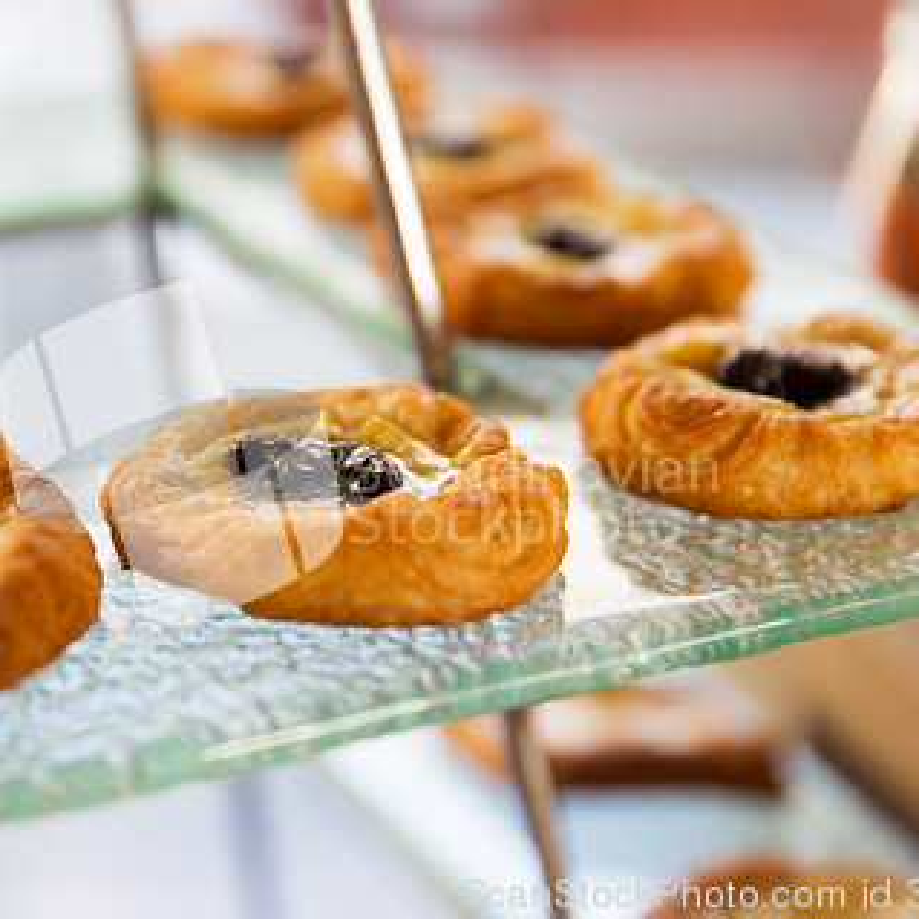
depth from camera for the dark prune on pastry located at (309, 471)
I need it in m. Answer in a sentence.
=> From the lens, the dark prune on pastry located at (309, 471) is about 0.407m away.
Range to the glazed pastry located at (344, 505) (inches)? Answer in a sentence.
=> Seen from the camera, the glazed pastry located at (344, 505) lies at a depth of 15.8in.
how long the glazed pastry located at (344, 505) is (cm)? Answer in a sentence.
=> The real-world length of the glazed pastry located at (344, 505) comes to approximately 8.8cm.
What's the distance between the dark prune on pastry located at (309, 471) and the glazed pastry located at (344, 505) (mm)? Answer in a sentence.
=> The distance of the dark prune on pastry located at (309, 471) from the glazed pastry located at (344, 505) is about 11mm.
